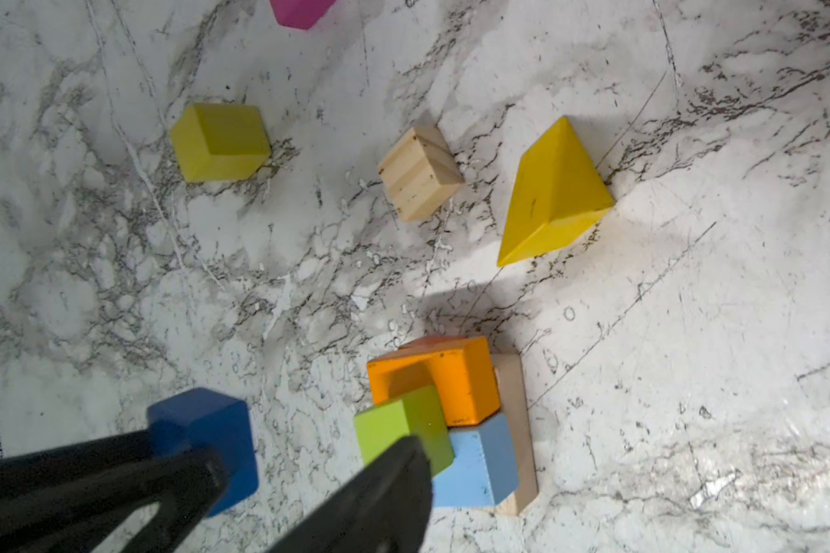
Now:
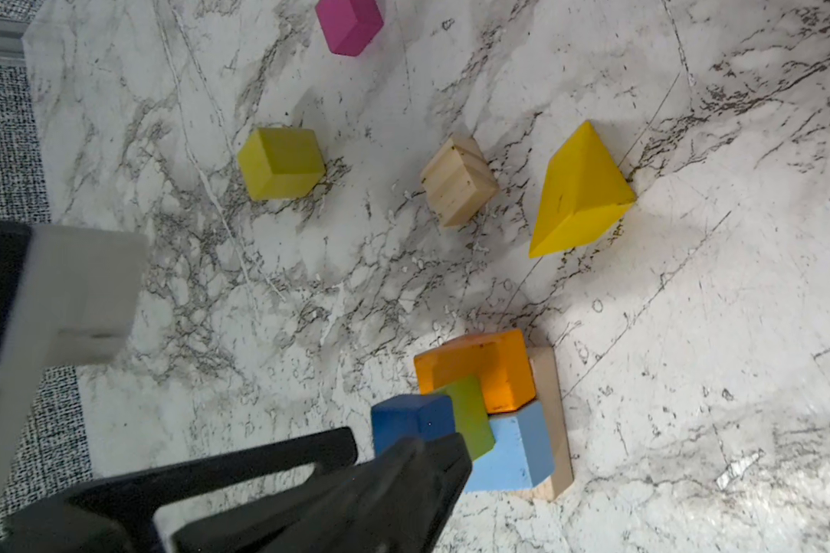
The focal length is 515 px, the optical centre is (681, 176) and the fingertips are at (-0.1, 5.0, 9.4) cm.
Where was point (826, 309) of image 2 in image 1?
[812, 330]
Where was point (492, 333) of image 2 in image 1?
[454, 338]
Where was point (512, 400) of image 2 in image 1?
[474, 413]
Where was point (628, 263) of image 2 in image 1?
[603, 271]
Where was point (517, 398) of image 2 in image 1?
[480, 411]
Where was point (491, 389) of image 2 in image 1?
[452, 401]
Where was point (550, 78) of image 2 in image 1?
[524, 68]
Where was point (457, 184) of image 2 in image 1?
[418, 177]
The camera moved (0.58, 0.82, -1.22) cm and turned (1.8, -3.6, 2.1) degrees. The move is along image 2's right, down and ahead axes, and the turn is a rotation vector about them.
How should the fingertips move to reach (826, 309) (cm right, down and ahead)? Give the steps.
Same point in image 1: (812, 330)
Lens distortion: small
Corrected for the turn = (812, 330) rotated by (-1.8, 3.6, -2.1) degrees = (855, 345)
Disparity in y = 345 - 309 = 36 px
Pixels from centre = 345 - 176 = 169 px
Depth = (focal length * move down - pixels from centre * move ahead) / disparity = (515 * 0.82 - 169 * (-1.22)) / 36 = (422.3 - (-206.18)) / 36 = 628.48 / 36 = 17.5 cm
Right of the camera ~ 4.9 cm
Down from the camera ~ 4.2 cm
Offset = (right, down, depth) - fingertips = (4.9, 4.2, 17.5) - (-0.1, 5.0, 9.4) = (5.0, -0.8, 8.1) cm
Is that point where the fingertips would close? no
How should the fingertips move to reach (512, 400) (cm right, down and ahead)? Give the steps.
Same point in image 1: (474, 413)
Lens distortion: small
Corrected for the turn = (474, 413) rotated by (-1.8, 3.6, -2.1) degrees = (517, 434)
Disparity in y = 434 - 400 = 34 px
Pixels from centre = 434 - 176 = 258 px
Depth = (focal length * move down - pixels from centre * move ahead) / disparity = (515 * 0.82 - 258 * (-1.22)) / 34 = (422.3 - (-314.76)) / 34 = 737.06 / 34 = 21.7 cm
Right of the camera ~ -7.1 cm
Down from the camera ~ 8.8 cm
Offset = (right, down, depth) - fingertips = (-7.1, 8.8, 21.7) - (-0.1, 5.0, 9.4) = (-7.0, 3.8, 12.3) cm
Is that point where the fingertips would close? no
